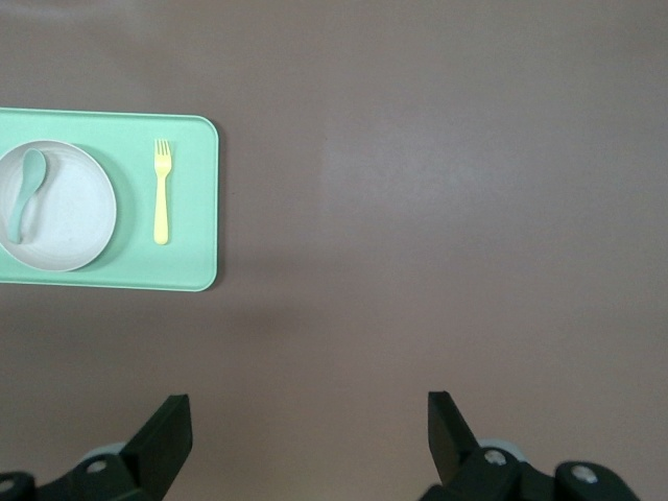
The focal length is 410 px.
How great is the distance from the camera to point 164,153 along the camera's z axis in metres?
0.610

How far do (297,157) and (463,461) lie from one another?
0.546 metres

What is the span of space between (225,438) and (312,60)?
0.616m

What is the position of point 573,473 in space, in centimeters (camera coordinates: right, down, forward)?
(5.7, 5.3, 9.5)

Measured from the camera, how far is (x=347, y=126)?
602 mm

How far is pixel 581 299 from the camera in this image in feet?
2.049

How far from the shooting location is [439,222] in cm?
61.6

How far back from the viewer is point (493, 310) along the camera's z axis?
2.068ft

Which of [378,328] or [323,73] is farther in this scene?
[378,328]

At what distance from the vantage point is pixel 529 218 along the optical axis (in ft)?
2.006

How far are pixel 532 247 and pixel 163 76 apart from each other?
0.616 m

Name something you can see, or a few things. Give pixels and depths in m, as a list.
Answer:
- plate [63,214]: 0.623 m

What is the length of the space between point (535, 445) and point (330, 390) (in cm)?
34.9

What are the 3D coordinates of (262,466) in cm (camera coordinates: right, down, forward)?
(-12.4, 35.8, 67.1)

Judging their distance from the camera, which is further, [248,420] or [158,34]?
[248,420]

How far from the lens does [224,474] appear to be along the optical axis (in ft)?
2.213

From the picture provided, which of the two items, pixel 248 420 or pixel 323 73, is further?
pixel 248 420

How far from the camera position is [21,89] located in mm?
606
